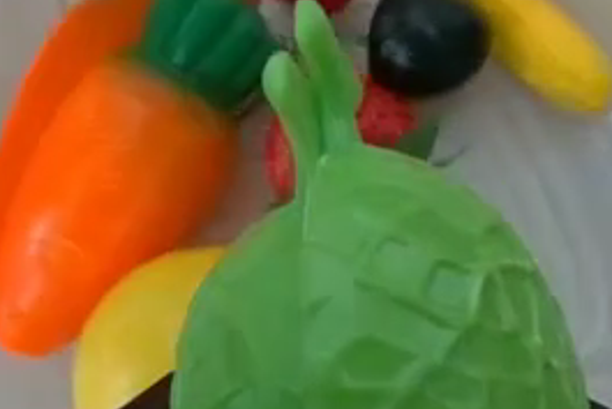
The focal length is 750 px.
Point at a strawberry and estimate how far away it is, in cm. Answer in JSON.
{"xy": [384, 114], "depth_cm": 18.2}
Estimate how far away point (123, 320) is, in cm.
15.7
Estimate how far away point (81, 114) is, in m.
0.18
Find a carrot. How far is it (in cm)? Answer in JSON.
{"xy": [128, 172], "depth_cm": 17.5}
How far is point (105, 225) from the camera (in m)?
0.17
